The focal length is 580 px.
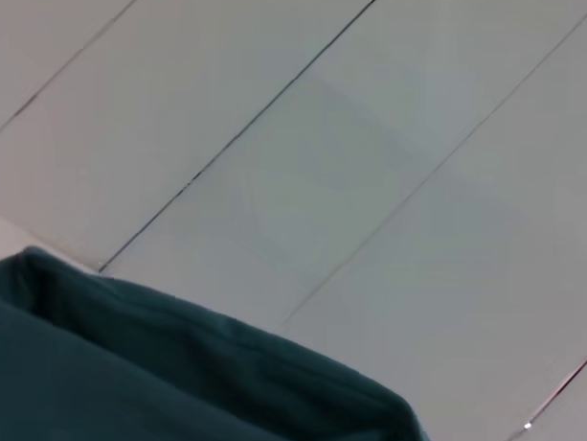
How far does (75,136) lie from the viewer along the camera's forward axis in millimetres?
1021

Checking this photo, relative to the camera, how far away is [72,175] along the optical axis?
1062 mm

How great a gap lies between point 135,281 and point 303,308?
1.238 feet

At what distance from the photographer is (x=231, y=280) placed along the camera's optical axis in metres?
1.133

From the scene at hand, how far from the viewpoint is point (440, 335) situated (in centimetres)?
93.7

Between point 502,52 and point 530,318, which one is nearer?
point 530,318

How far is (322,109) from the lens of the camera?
121.6cm

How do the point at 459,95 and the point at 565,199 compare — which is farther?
the point at 459,95

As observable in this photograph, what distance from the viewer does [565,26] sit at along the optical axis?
1.080m

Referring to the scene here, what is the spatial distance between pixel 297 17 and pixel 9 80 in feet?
1.845

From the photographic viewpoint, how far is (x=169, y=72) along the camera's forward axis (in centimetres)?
106.8

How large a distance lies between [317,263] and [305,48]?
0.475 metres

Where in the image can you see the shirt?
[183,370]

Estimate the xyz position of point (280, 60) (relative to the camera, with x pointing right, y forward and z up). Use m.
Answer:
(-0.028, 1.222, 0.333)

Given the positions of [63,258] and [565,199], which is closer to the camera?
[565,199]

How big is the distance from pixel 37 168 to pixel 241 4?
46.8 centimetres

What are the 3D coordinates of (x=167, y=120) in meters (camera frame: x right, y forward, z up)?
(-0.243, 1.125, 0.193)

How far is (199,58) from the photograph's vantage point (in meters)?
1.091
